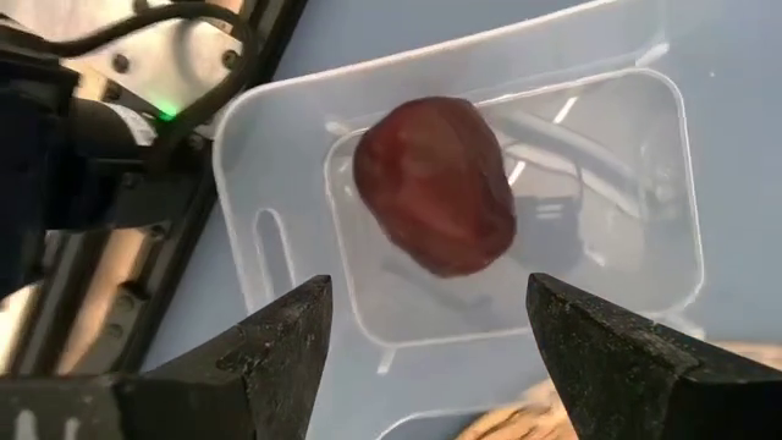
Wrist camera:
**What is the depth value of the small dark-red fruit? Roughly is fine.**
about 14 centimeters

